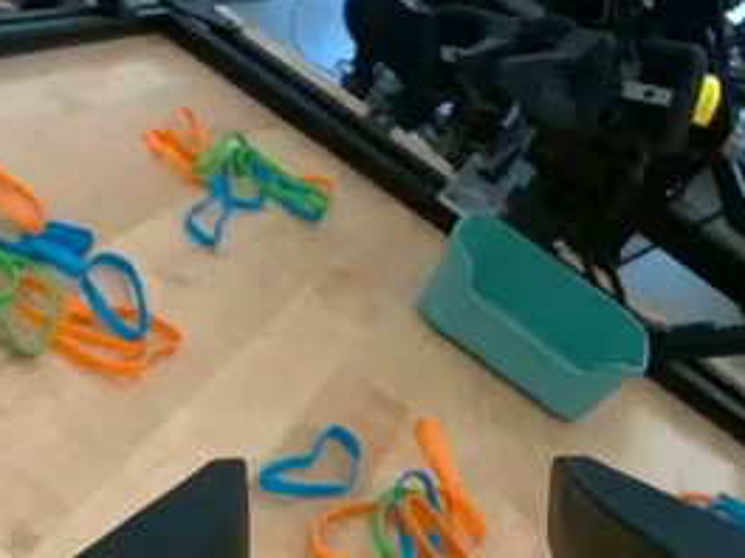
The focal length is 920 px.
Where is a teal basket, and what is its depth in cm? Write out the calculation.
Location: (534, 353)
Endpoints: (445, 257), (619, 382)
Size in the image = sqrt((619 - 445)^2 + (382 - 257)^2) = 214 px
Physical size ≈ 13.8 cm
Distance = focal length * physical size / size in the image = 920 * 13.8 / 214 = 59.3 cm
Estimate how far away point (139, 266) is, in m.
0.494
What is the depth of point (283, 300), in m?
0.548
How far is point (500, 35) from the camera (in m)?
0.583
